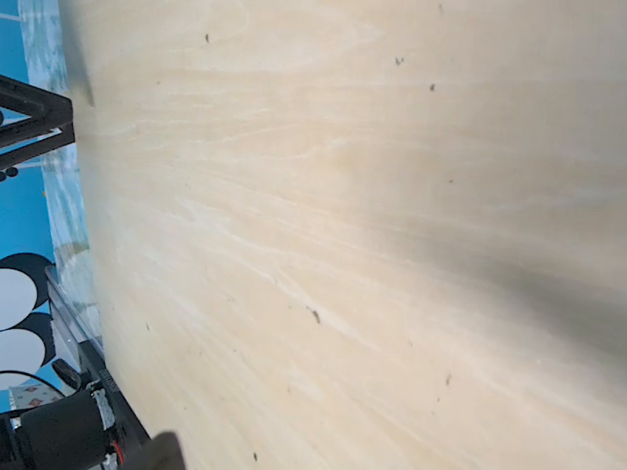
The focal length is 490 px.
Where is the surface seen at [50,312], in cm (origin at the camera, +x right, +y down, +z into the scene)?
(-34.1, 9.1, 74.9)

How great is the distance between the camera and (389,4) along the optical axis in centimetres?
12.5

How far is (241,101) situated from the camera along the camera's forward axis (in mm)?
195

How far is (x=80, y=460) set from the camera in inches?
18.25

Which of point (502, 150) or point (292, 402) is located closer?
point (502, 150)

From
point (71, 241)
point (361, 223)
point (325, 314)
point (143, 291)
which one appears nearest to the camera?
point (361, 223)

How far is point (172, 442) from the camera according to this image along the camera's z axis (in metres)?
0.105

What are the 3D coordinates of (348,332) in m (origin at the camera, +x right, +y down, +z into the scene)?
(0.013, 0.029, 0.164)

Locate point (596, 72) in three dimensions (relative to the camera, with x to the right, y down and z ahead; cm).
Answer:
(5.6, -3.0, 8.5)

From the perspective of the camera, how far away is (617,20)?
3.15 inches

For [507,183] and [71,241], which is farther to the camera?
[71,241]

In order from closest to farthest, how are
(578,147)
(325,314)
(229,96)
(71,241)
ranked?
(578,147)
(325,314)
(229,96)
(71,241)

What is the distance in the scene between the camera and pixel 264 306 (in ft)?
0.683

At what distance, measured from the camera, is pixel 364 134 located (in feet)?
0.464

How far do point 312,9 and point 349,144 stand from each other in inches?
1.70

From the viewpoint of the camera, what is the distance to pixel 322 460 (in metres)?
0.193

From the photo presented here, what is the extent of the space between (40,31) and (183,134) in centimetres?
34.2

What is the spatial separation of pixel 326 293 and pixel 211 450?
0.496 ft

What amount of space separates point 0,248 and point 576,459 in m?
0.741

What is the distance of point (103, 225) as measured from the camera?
1.262 ft

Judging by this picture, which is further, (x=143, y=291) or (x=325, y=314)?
(x=143, y=291)

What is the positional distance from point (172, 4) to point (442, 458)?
0.211 metres

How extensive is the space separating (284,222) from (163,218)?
12.1cm
